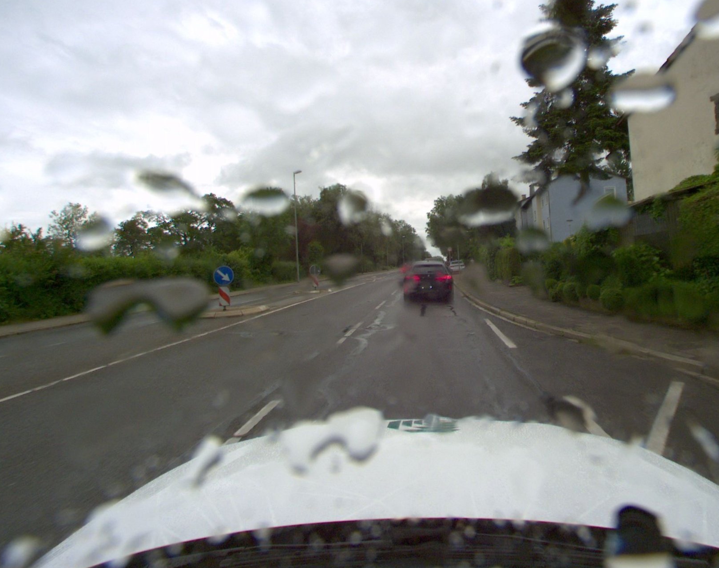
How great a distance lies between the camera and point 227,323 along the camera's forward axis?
1187 cm

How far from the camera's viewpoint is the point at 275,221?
37038mm

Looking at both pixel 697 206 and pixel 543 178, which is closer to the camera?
pixel 697 206

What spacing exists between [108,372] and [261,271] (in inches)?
1219

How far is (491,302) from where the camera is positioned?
13287mm

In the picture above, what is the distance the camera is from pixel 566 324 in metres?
8.52

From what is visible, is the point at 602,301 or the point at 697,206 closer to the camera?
the point at 697,206

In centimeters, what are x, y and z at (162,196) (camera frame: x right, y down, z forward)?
(-3478, -1586, 8261)

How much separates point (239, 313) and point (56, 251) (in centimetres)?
846

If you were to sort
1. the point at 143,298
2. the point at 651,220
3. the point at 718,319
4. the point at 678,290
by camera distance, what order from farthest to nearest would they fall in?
the point at 143,298
the point at 651,220
the point at 678,290
the point at 718,319

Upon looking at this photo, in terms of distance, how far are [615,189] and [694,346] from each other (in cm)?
4485

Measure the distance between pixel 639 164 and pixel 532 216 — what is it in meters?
43.2

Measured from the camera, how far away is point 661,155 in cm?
1334

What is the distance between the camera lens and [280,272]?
40306 millimetres

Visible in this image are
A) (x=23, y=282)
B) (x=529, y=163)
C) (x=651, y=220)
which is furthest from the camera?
(x=529, y=163)

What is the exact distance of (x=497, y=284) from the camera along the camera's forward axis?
21560mm

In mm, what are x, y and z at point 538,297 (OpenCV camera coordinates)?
(6012, 458, 13734)

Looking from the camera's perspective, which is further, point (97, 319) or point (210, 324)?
point (97, 319)

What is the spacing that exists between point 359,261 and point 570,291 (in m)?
67.4

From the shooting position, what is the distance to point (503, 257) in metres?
22.3

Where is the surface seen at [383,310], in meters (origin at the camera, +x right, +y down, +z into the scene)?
(0.82, 0.79, 13.37)

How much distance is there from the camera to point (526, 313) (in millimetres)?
10388

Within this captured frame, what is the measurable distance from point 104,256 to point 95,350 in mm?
15655
